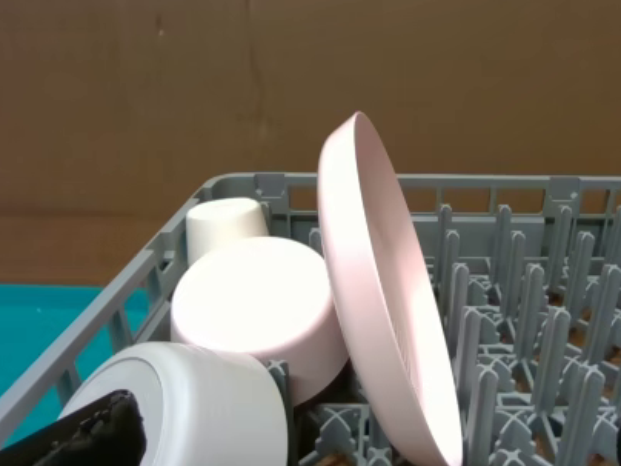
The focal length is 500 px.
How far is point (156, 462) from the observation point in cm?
18.6

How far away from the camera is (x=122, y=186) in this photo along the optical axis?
26.43 inches

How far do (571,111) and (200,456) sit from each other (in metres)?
0.525

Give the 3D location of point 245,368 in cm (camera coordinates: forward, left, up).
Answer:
(23.3, 2.9, -6.2)

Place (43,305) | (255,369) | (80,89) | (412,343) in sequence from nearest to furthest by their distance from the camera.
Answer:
(255,369) < (412,343) < (43,305) < (80,89)

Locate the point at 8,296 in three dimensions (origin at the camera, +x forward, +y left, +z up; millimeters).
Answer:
(493, 272, -58)

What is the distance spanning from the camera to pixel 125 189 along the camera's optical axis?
0.673 meters

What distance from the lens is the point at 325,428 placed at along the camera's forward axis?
295 millimetres

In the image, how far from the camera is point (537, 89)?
0.526 meters

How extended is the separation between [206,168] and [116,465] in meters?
0.568

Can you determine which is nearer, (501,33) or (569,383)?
(569,383)

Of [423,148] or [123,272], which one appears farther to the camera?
[423,148]

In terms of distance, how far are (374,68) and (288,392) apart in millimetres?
403

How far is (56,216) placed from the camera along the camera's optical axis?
2.309 ft

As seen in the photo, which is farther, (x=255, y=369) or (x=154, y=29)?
(x=154, y=29)

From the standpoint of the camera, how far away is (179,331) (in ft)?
0.960

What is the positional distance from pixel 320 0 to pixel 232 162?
0.703 feet

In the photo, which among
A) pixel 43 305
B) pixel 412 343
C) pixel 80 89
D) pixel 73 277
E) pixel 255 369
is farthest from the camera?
pixel 80 89

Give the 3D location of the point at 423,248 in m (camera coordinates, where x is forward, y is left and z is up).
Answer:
(0.484, -0.113, -0.015)

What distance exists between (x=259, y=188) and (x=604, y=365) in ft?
1.115

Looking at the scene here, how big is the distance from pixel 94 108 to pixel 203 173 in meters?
0.144

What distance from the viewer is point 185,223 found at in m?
0.400

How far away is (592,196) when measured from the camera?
46.0 cm
